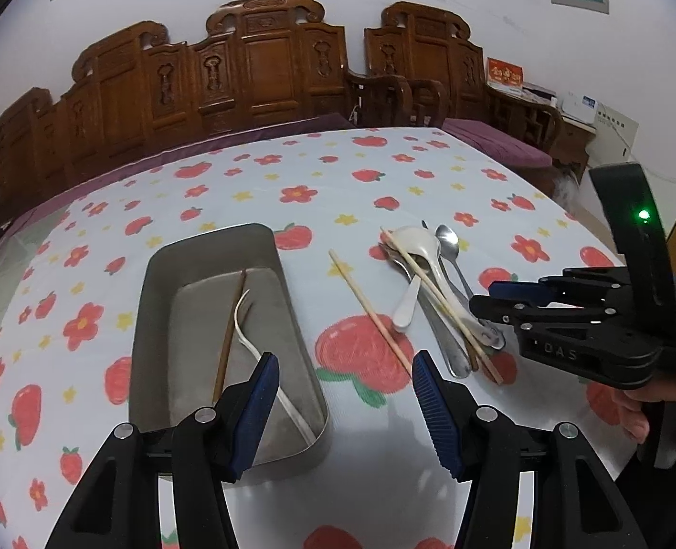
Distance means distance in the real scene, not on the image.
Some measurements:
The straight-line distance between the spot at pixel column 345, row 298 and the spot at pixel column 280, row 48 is 1266 millimetres.
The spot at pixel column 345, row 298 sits 270 millimetres from the camera.
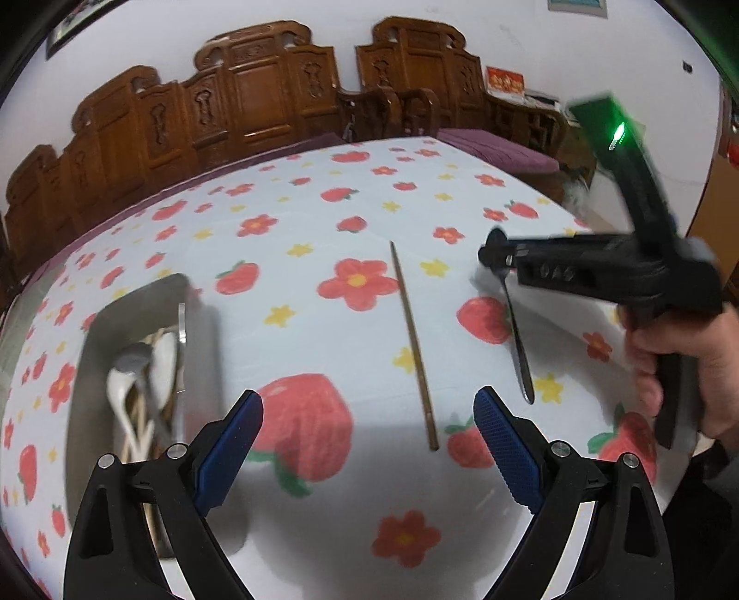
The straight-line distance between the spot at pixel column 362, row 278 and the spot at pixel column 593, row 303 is 239 millimetres.
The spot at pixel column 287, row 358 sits 203 millimetres from the camera.
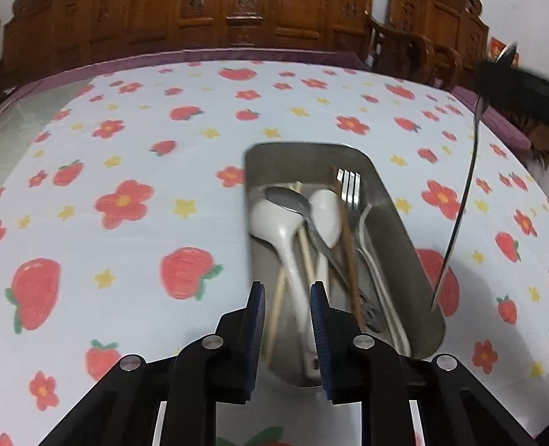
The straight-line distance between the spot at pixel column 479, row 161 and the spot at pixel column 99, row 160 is 620 millimetres.
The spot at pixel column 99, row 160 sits 304 millimetres from the camera.
